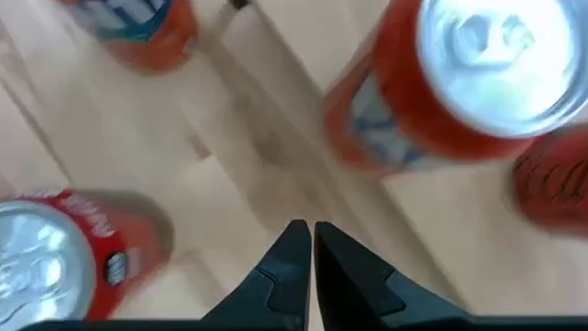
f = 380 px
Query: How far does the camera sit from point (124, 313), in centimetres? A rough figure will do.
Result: 25 centimetres
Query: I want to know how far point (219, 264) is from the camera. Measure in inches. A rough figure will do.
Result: 10 inches
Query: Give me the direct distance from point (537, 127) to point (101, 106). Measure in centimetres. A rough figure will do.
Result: 25 centimetres
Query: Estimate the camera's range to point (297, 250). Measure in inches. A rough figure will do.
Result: 3 inches
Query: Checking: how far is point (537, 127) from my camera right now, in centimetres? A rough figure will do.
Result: 10 centimetres
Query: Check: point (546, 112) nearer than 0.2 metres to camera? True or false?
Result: true
